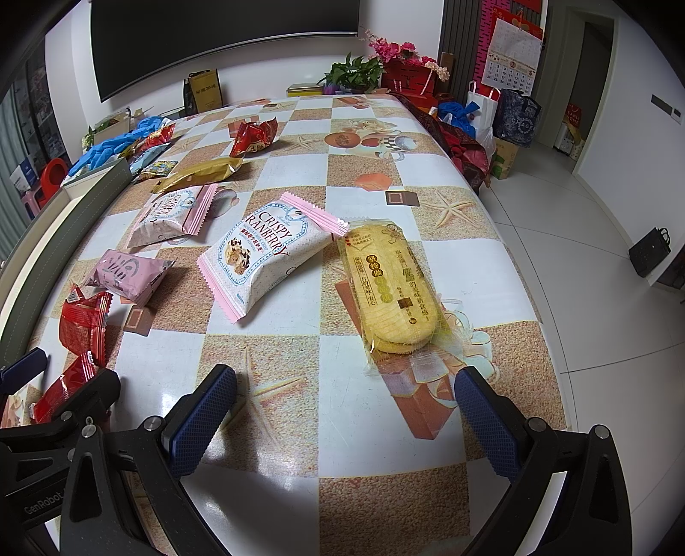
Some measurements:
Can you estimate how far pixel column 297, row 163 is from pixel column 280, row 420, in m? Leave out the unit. 0.213
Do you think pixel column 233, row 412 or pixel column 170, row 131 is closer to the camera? pixel column 233, row 412
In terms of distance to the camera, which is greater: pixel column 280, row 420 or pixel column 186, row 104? pixel column 186, row 104
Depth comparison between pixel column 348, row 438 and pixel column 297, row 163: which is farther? pixel column 297, row 163
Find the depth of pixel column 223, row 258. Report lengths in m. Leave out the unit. 0.136
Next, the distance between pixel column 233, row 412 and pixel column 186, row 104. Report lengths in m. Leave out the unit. 1.621
